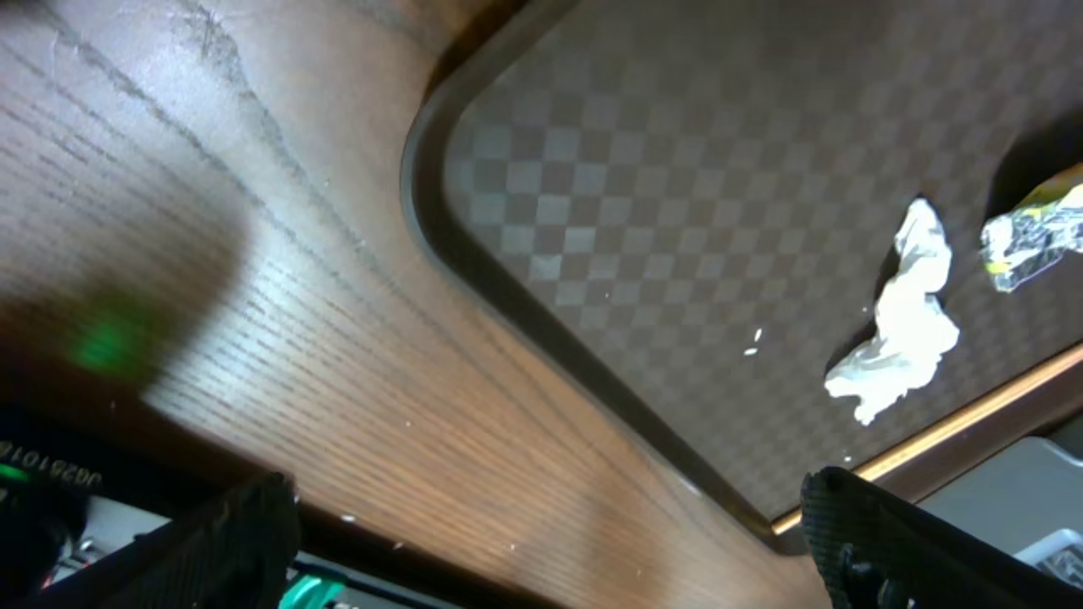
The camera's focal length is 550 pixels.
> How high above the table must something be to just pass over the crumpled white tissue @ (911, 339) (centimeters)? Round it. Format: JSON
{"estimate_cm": 2}
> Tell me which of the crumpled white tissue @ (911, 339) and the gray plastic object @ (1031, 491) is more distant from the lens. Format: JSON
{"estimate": "gray plastic object"}
